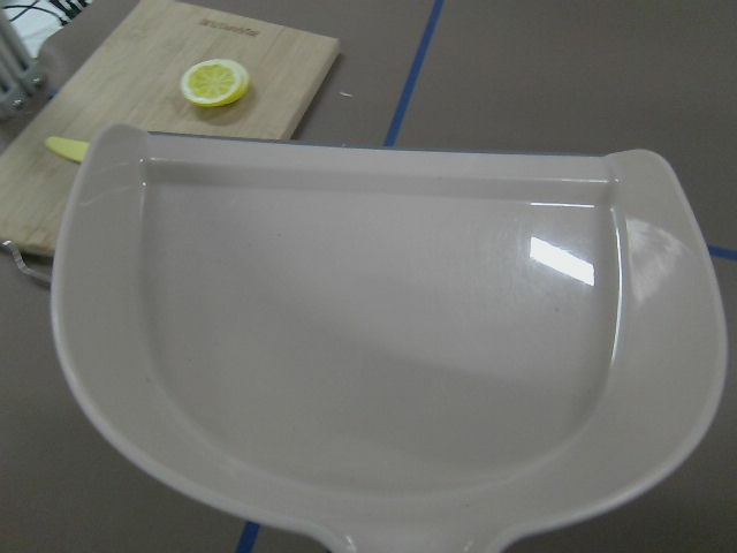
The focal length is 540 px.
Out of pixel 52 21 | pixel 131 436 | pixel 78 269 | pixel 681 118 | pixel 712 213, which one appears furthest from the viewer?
pixel 52 21

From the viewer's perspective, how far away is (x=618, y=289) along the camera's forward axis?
0.241 m

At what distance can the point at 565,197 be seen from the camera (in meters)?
0.255

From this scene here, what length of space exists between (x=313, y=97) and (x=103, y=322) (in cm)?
40.2

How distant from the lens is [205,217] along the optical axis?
0.250 meters

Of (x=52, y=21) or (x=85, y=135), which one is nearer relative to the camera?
(x=85, y=135)

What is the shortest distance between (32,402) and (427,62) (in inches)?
19.20

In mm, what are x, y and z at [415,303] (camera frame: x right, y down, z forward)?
(20, 10, 235)

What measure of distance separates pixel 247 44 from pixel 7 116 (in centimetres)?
25.1

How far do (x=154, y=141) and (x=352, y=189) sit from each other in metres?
0.096

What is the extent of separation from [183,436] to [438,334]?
110 mm

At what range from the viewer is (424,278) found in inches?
9.46

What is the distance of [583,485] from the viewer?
18.6 cm

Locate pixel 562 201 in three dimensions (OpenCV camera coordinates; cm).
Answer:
(9.2, -3.8, 25.6)

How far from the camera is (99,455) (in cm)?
38.1

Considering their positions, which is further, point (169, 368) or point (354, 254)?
point (354, 254)

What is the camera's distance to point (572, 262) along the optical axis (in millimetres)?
245

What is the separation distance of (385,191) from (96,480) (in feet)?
0.963

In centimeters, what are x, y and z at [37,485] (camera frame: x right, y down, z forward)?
(-23.1, 14.3, 37.1)

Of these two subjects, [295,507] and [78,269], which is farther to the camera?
[78,269]

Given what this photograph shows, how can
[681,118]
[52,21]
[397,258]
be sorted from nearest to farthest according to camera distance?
[397,258], [681,118], [52,21]

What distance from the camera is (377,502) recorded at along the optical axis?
19.6 centimetres

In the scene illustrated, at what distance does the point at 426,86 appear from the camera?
0.560m
